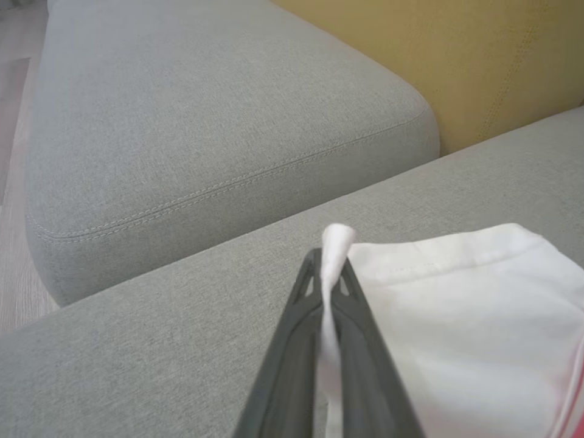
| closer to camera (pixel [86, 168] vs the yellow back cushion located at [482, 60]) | pixel [86, 168] |
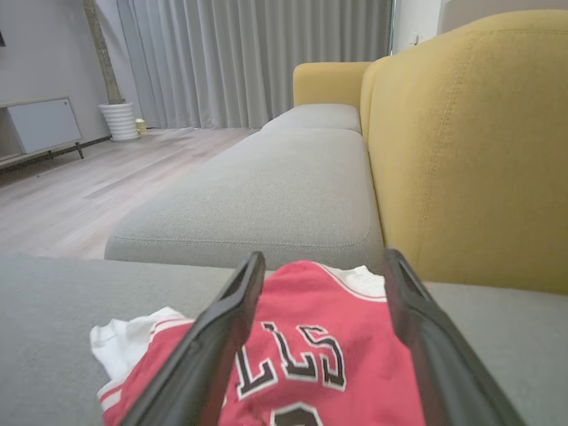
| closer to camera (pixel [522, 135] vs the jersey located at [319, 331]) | jersey located at [319, 331] |
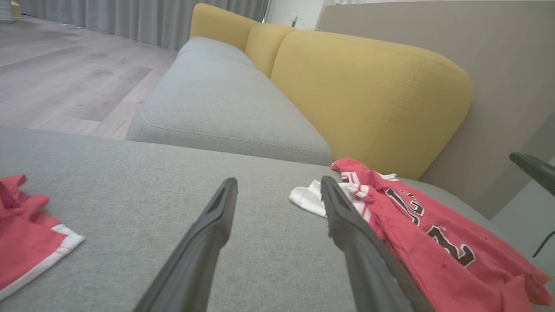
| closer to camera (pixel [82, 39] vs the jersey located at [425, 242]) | jersey located at [425, 242] |
